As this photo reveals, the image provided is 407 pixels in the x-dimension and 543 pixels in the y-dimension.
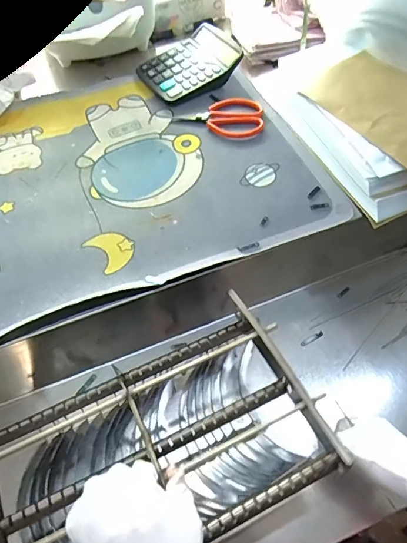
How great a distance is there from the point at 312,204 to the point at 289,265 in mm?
157

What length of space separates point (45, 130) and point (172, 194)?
227 millimetres

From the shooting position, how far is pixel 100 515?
33.6cm

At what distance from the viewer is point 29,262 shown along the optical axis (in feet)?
1.626

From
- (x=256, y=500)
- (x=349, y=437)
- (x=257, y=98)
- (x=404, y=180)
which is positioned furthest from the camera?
(x=257, y=98)

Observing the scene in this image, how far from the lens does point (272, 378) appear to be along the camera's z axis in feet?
1.610

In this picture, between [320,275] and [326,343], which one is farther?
[320,275]

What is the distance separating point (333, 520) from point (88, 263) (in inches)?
19.16

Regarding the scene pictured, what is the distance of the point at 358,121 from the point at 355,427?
36.5 cm

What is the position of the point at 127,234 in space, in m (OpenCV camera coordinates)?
(-0.093, -0.045, 0.513)

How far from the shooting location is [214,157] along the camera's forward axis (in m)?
0.569

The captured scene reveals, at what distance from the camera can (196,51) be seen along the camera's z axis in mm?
664

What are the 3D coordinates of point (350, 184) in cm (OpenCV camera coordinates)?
(18.5, -10.9, 53.0)

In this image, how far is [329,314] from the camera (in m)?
0.610

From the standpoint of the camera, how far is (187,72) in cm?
64.7

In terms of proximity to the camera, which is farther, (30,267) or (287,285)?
(287,285)

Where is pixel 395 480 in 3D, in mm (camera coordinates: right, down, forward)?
(176, 191, 386)

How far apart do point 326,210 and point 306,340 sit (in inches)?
7.40

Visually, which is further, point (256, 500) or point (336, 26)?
point (336, 26)

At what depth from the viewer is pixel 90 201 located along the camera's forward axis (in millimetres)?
538

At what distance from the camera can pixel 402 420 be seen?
0.534 meters

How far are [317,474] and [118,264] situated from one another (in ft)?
0.987

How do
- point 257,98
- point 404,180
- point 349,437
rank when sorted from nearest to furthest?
point 349,437 → point 404,180 → point 257,98
